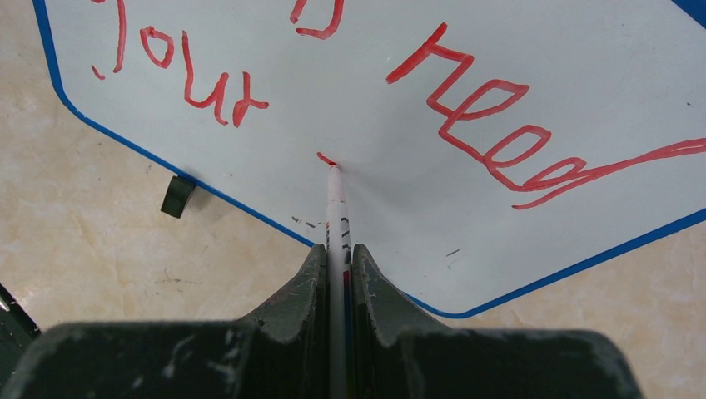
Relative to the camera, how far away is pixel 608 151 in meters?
0.145

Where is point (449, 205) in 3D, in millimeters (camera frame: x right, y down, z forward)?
(51, 2, 192)

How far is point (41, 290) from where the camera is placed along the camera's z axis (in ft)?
0.824

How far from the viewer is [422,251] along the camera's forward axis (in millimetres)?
224

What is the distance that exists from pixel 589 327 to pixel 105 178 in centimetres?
41.2

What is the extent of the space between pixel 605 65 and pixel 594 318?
0.277 m

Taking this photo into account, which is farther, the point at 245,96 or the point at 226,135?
the point at 226,135

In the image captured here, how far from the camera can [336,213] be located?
6.19 inches

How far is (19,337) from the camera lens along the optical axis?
251mm

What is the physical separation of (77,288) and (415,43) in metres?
0.279

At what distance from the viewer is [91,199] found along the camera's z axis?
0.819ft

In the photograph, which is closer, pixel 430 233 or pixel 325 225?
pixel 430 233

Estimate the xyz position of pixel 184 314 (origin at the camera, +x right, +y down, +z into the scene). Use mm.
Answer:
(-126, 84, 267)

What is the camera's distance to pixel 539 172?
16.1cm

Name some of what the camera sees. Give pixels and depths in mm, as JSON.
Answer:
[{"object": "thin white marker", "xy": [335, 209], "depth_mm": 159}]

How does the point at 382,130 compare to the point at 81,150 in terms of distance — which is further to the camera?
the point at 81,150

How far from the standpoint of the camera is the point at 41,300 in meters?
0.252

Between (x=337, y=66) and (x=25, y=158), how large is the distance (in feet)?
0.771
